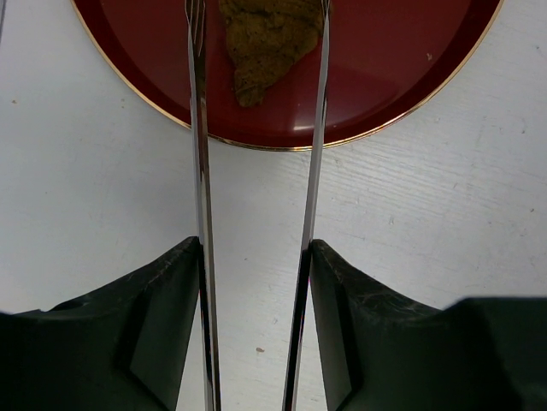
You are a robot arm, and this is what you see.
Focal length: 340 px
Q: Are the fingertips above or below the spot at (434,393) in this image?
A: Above.
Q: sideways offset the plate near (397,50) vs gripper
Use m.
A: 0.100 metres to the right.
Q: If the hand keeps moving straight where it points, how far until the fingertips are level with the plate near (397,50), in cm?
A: 16.3 centimetres.
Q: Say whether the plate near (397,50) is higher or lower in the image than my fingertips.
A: Higher.
